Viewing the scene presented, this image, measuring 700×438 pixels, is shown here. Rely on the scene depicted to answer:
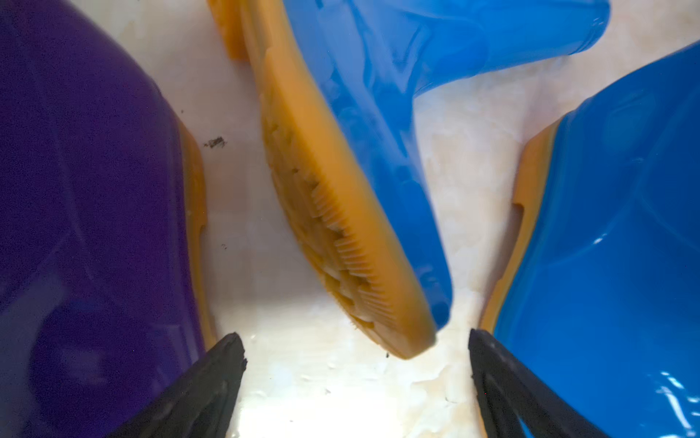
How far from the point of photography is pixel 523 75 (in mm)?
200

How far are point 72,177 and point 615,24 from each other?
39.5 centimetres

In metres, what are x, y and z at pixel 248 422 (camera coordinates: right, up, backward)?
(-0.056, -0.107, -0.133)

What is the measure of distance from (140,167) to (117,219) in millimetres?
21

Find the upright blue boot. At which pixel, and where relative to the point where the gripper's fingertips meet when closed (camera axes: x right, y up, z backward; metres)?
(614, 242), offset (0.137, 0.036, -0.033)

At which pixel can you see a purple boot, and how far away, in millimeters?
(87,212), 73 millimeters

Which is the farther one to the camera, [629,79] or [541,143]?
[541,143]

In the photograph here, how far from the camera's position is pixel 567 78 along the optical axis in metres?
0.208

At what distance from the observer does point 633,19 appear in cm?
23.4

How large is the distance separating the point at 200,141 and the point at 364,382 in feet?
0.547

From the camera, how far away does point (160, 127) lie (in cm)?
10.2

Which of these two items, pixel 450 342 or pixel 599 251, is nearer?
pixel 599 251

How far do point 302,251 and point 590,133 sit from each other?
6.89 inches

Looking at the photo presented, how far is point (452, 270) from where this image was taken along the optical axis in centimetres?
16.5

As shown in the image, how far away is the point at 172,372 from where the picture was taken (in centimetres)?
10.1

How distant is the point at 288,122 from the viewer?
0.077 meters

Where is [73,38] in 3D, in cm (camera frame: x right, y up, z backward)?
(-7.9, 4.6, -7.0)

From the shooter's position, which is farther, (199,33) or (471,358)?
(199,33)

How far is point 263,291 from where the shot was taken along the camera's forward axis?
0.143m
